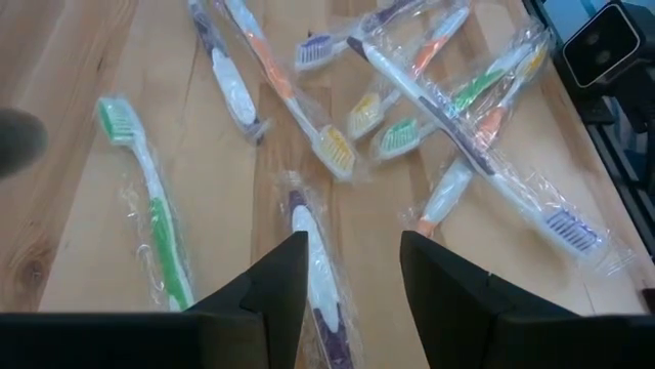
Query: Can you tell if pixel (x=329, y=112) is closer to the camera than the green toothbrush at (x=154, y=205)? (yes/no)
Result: no
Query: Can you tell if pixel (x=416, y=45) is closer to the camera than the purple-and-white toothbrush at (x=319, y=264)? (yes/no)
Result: no
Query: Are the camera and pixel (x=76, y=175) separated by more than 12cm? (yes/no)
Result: yes
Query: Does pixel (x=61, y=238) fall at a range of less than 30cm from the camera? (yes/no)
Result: yes
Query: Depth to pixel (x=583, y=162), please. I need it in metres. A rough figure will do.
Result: 0.22
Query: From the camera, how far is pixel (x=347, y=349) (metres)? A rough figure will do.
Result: 0.14
